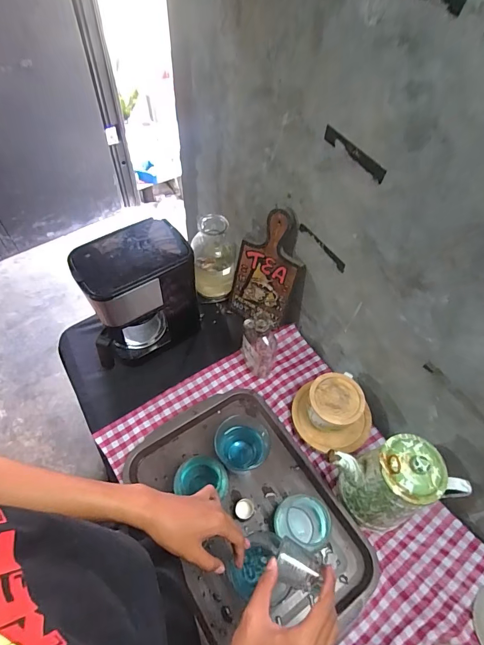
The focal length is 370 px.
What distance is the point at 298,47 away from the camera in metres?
0.543

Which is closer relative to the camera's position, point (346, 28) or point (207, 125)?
point (346, 28)

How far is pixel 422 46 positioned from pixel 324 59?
5.88 inches

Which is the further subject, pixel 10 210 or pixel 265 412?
pixel 10 210

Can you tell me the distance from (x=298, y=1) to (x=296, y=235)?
0.342m

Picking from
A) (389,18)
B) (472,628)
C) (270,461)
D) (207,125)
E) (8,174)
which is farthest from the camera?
(8,174)

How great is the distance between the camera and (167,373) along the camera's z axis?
31.57 inches

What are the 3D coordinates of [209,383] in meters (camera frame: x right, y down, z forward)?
(-0.071, 0.133, 0.797)

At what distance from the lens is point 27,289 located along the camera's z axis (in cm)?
184.2

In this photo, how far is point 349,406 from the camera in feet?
2.191

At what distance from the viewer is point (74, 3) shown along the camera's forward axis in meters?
1.284

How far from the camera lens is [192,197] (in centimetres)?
101.6

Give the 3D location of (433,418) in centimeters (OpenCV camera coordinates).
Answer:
(32.7, 16.5, 62.4)

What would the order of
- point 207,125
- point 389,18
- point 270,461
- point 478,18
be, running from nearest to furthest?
point 478,18 < point 389,18 < point 270,461 < point 207,125

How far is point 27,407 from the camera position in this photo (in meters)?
1.485

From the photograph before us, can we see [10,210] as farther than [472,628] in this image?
Yes

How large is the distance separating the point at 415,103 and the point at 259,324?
0.407 meters

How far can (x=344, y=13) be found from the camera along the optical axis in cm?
45.1

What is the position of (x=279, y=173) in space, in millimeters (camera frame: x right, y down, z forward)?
(70, -278, 694)

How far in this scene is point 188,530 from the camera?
0.423 meters

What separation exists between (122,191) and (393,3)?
2.016 metres

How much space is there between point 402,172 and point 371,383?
0.407m

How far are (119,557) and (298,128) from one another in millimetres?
627
